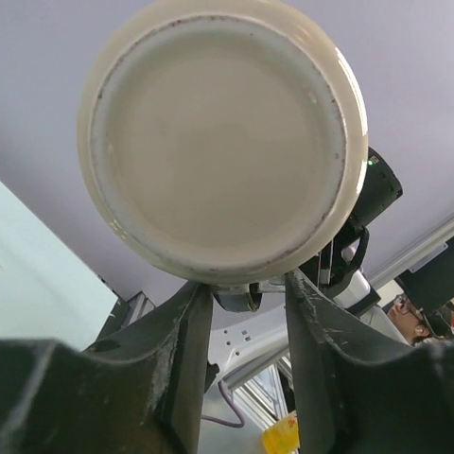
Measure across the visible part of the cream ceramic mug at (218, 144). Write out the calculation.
Real size ≈ 7.8 cm
Endpoints: (78, 144), (366, 144)
Apparent size = 366 - 78 = 288 px
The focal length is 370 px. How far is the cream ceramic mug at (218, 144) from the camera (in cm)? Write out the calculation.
Depth = focal length · real size / apparent size = 370 · 7.8 / 288 = 10.0 cm
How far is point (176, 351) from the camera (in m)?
0.083
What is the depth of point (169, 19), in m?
0.088
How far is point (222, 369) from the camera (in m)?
0.488
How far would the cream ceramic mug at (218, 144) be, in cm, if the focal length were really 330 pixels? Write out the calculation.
Depth = focal length · real size / apparent size = 330 · 7.8 / 288 = 8.9 cm
